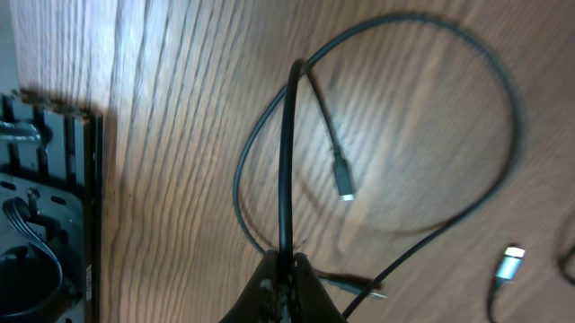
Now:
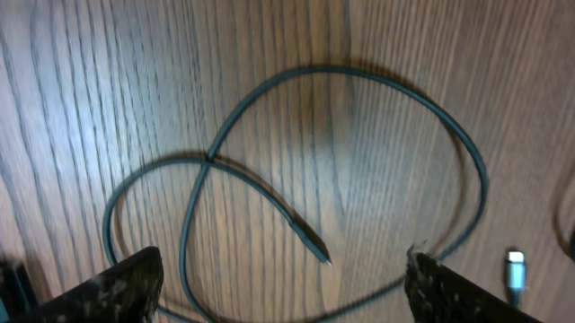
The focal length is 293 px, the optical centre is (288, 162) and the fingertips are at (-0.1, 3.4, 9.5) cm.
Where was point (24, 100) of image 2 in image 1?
out of view
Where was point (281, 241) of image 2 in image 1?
[328, 172]
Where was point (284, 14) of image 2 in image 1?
out of view
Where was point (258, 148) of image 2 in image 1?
[345, 80]
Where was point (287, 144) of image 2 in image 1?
[371, 87]
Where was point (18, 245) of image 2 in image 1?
[105, 98]
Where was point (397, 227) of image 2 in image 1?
[431, 192]
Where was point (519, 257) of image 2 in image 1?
[520, 253]
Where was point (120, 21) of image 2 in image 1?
out of view
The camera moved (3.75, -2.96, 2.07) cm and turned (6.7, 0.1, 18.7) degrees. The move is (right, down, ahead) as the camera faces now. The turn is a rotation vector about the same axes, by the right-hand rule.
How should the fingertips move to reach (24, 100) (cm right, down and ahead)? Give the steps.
Match in image 1: out of view, so can't triangulate
Depth ≈ 15.1 cm
Right of the camera ≈ -13.8 cm
Down from the camera ≈ -3.2 cm
Offset = (right, down, depth) - fingertips = (-13.8, -3.2, 15.1) - (-0.1, 3.4, 9.5) = (-13.7, -6.6, 5.6) cm
If I closed now, would that point be between the fingertips? no
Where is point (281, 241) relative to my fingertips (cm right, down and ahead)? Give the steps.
Match in image 1: (328, 172)
Lens distortion: small
Without the rotation = (328, 172) rotated by (-6.7, -0.1, -18.7) degrees = (334, 193)
Shift in x = 334 - 281 = 53 px
Pixels from centre = 334 - 288 = 46 px
Depth = (focal length × move right - pixels from centre × move ahead) / shift = (293 × 3.75 - 46 × 2.07) / 53 = (1098.75 - 95.22) / 53 = 1003.53 / 53 = 18.9 cm
Right of the camera = (x - centre x) × depth / focal length = (281 - 288) × 18.9 / 293 = -0.5 cm
Down from the camera = (y - centre y) × depth / focal length = (241 - 162) × 18.9 / 293 = 5.1 cm
Offset = (right, down, depth) - fingertips = (-0.5, 5.1, 18.9) - (-0.1, 3.4, 9.5) = (-0.4, 1.7, 9.4) cm
If I closed now, would that point be between the fingertips? no
